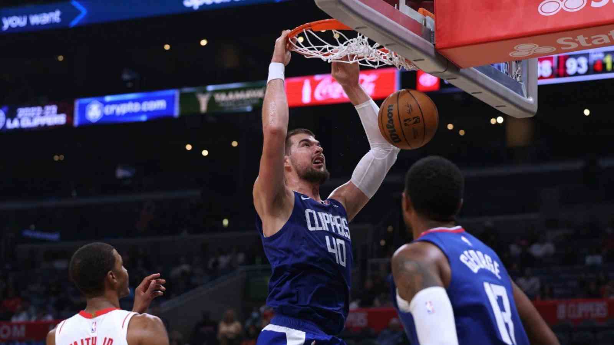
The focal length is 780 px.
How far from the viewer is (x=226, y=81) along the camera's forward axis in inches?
701

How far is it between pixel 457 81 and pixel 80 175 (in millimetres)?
22571

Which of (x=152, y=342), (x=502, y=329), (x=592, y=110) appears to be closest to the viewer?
(x=502, y=329)

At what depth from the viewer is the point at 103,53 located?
19.6 m

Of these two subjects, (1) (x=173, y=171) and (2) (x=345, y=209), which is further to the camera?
(1) (x=173, y=171)

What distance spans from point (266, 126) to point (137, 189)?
2141 centimetres

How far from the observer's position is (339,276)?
3986 millimetres

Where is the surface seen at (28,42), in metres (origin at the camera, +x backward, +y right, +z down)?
(-16.84, -6.00, -2.80)

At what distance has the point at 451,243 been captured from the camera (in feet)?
8.80

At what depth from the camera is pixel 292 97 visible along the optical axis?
575 inches

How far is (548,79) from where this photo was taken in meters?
12.0

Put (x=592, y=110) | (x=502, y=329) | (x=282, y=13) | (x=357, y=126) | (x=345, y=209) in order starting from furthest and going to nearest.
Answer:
1. (x=592, y=110)
2. (x=282, y=13)
3. (x=357, y=126)
4. (x=345, y=209)
5. (x=502, y=329)

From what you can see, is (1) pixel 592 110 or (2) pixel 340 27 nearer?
(2) pixel 340 27

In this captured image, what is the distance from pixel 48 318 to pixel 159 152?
32.9 ft

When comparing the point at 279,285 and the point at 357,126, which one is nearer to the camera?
the point at 279,285

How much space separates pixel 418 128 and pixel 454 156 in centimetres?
1786

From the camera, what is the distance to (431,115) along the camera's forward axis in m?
4.18

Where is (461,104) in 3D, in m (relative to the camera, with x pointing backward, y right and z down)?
(-19.14, 3.79, -1.68)

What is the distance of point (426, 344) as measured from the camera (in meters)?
2.47

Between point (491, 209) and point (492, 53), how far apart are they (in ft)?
52.9

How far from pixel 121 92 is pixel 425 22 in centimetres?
1582

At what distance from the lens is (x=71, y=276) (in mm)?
3965

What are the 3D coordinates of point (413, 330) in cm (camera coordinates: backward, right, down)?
(-264, 36, 53)
